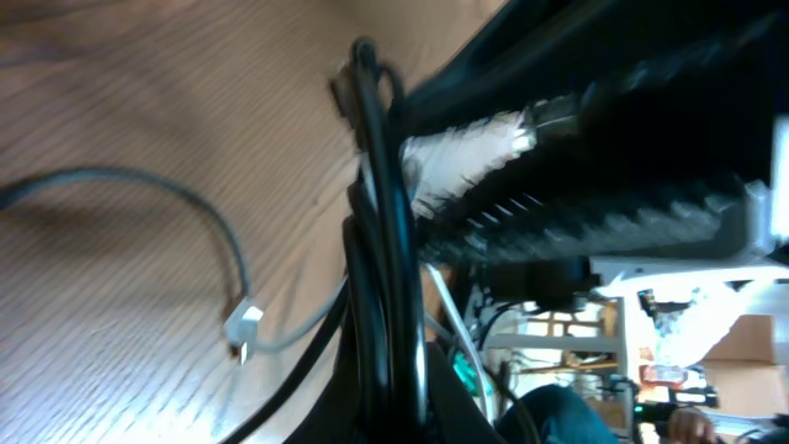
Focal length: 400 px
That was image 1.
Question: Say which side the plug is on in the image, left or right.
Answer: Left.

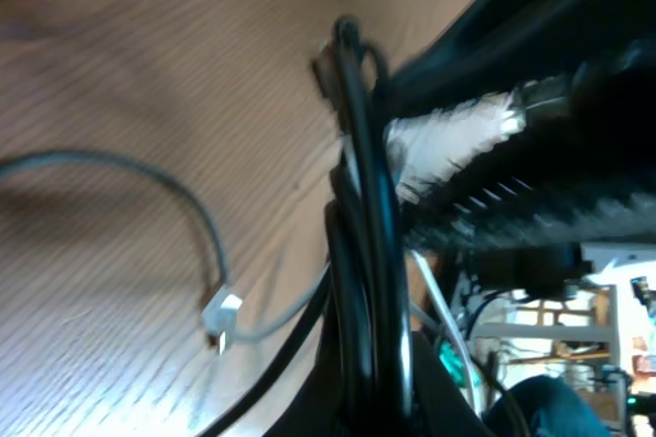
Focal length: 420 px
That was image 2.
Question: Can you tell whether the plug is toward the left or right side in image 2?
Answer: Left.

